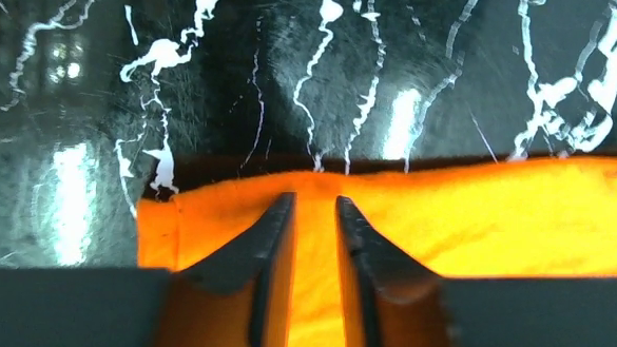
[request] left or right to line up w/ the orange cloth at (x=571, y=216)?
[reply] right
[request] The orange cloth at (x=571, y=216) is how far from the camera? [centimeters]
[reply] 20.9
